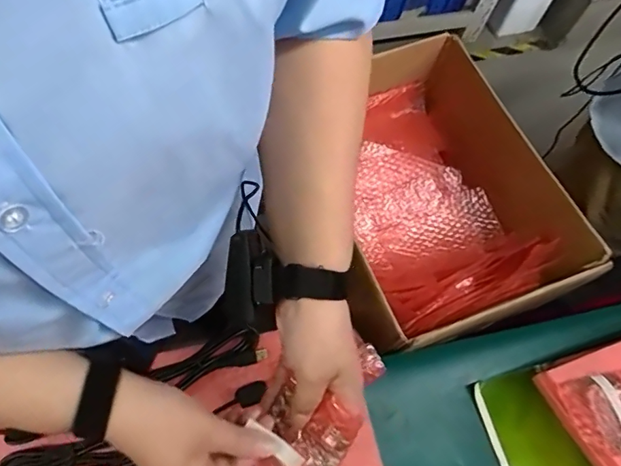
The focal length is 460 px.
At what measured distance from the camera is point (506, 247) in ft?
2.352

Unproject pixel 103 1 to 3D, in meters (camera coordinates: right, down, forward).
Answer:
(-0.065, -0.072, 0.138)

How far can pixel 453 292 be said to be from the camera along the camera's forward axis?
643mm

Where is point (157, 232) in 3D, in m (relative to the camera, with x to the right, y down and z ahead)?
(-0.089, 0.000, 0.259)

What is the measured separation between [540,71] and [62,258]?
204.8 cm

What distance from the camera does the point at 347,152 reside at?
344mm

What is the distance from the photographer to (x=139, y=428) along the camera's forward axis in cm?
30.4

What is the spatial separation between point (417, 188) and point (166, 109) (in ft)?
1.986

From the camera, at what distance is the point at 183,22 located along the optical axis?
6.26 inches

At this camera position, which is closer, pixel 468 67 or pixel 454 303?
pixel 454 303

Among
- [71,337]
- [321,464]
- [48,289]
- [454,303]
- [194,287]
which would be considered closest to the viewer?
[48,289]

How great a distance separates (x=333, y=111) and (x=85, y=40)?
216 millimetres

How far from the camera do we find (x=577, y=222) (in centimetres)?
63.2

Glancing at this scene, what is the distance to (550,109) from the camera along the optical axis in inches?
73.20

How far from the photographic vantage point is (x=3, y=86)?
5.39 inches

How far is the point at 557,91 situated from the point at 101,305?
199.0 cm

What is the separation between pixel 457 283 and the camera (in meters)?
0.651

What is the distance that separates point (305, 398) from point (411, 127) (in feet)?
2.042

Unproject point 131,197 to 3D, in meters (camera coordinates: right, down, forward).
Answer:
(-0.081, -0.016, 0.202)

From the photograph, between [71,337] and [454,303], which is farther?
[454,303]

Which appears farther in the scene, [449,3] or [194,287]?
[449,3]

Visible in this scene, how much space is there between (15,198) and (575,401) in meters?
0.510

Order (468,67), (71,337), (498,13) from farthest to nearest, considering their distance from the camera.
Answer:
(498,13) > (468,67) > (71,337)
